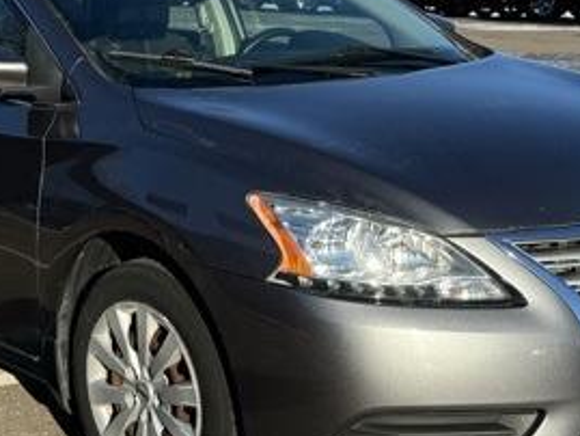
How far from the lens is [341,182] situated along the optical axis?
10.6 feet

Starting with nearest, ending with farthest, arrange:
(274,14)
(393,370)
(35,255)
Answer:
(393,370), (35,255), (274,14)

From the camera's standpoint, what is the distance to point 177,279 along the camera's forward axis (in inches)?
135

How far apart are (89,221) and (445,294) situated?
1.06 m

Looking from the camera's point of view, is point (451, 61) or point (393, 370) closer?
point (393, 370)

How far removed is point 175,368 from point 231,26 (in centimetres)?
137

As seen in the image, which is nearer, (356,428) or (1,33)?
(356,428)

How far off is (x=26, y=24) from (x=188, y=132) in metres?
0.86

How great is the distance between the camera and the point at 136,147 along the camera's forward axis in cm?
356

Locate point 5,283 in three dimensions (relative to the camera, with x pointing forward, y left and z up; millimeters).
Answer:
(3955, 873, -203)

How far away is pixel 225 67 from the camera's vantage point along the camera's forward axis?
158 inches

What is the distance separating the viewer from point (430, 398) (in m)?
3.12

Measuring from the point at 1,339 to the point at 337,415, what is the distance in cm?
136

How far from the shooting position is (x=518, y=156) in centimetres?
343

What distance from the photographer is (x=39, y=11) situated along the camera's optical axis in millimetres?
4011

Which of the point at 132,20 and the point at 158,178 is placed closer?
the point at 158,178

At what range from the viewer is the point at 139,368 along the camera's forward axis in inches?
140

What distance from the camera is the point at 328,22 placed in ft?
14.8

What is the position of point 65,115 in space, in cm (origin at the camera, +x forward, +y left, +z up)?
(377, 66, 30)

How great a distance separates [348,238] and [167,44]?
122cm

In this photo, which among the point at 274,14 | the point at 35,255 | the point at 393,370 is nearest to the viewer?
the point at 393,370

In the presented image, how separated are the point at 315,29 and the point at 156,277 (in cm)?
136

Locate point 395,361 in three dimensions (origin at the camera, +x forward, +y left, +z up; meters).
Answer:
(3.10, -0.25, -0.34)
